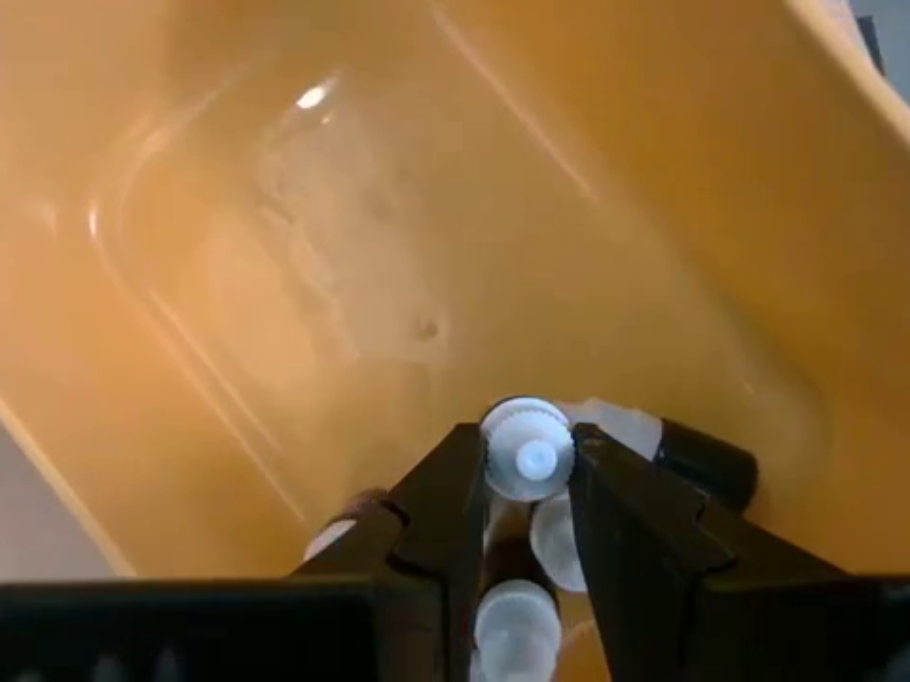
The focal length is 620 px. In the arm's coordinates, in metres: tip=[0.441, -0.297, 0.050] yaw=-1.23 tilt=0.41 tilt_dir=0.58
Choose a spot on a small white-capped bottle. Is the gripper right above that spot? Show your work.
Small white-capped bottle: pixel (524, 455)
Spot straight below the gripper: (532, 446)
Gap right in the picture ≈ -0.001 m
Gap up in the picture ≈ -0.001 m
Picture right, in the arm's axes = (cos(yaw), sin(yaw)) = (cos(-1.23), sin(-1.23)) = (0.334, -0.942)
Picture up, in the arm's axes = (-sin(yaw), cos(yaw)) = (0.942, 0.334)
Move = gap right × picture right + gap up × picture up = -0.001 × (0.334, -0.942) + (-0.001) × (0.942, 0.334) = (-0.001, 0.001) m
Goal = tip + move = (0.441, -0.297) + (-0.001, 0.001) = (0.440, -0.296) m
Length of the move = √((-0.001)² + 0.001²) = 0.001 m
Lined up (within 0.02 m)? 0.001 < 0.02, so yes
